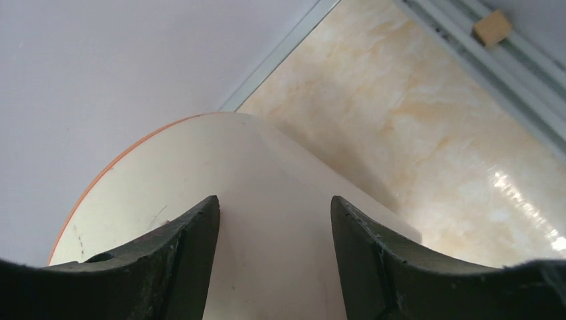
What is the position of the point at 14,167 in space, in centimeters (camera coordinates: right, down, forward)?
(-30.9, 0.7, 32.8)

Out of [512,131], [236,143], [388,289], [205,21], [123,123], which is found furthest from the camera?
[123,123]

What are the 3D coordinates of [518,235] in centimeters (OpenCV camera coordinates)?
(22.0, 6.8, 26.6)

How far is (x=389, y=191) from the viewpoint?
12.64 inches

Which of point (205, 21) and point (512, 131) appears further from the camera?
point (205, 21)

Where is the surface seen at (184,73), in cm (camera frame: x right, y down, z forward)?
(-12.2, -10.9, 35.4)

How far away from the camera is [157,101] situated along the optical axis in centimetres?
36.8

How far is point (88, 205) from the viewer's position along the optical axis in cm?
17.0

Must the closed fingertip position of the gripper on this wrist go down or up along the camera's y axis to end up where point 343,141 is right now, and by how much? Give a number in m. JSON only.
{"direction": "up", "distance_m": 0.046}

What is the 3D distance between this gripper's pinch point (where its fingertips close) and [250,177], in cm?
2.7

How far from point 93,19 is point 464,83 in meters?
0.350

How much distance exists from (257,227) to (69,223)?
0.375ft

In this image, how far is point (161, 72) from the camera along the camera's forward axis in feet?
1.086

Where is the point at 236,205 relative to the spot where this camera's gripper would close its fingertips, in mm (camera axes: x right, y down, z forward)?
(-22, 4, 10)

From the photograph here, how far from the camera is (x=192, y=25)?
0.302m

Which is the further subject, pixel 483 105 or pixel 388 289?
pixel 483 105

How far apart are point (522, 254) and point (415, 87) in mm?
190

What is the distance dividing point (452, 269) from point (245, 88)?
39.8 cm

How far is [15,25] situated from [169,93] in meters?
0.162

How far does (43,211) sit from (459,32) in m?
0.594

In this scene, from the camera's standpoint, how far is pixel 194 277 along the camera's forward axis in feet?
0.338

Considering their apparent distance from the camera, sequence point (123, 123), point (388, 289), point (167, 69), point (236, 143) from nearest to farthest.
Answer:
point (388, 289) < point (236, 143) < point (167, 69) < point (123, 123)

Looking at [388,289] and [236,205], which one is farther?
[236,205]

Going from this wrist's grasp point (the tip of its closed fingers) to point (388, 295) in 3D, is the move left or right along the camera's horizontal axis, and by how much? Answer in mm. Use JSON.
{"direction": "right", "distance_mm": 31}

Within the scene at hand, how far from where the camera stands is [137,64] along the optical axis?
0.304m

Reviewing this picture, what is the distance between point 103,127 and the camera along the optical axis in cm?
35.4

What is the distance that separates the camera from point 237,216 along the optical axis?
156 mm
